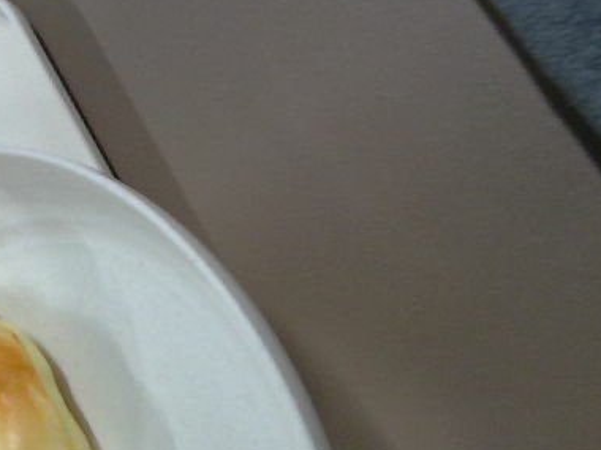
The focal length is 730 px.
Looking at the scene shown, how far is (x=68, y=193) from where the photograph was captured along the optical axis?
0.20m

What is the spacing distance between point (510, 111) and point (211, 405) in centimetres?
12.1

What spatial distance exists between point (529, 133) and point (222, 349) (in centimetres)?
10.8

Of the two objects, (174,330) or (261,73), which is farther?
(261,73)

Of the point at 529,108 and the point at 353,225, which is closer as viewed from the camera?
the point at 529,108

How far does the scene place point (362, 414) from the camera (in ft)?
0.79

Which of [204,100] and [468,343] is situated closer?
[468,343]

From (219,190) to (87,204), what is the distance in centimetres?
6.3

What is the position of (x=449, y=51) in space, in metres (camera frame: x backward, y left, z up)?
(-0.223, -0.046, 0.053)

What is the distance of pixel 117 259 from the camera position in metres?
0.21

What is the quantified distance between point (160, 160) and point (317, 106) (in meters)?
0.06

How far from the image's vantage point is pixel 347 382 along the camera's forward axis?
0.24 m

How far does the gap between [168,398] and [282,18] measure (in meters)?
0.13

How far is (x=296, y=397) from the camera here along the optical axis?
162 mm

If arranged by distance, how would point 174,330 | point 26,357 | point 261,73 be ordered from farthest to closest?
point 261,73
point 26,357
point 174,330

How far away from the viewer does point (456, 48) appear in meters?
0.22

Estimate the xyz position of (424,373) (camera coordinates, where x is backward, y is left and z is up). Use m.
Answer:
(-0.233, -0.039, -0.047)

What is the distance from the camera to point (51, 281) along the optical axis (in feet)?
0.73

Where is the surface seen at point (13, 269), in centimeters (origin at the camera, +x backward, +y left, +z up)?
(-22.9, 9.0, -1.4)

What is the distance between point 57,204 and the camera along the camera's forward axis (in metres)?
0.21

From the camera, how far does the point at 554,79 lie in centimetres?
20.1

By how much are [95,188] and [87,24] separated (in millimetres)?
108

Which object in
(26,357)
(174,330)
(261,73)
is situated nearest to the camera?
(174,330)
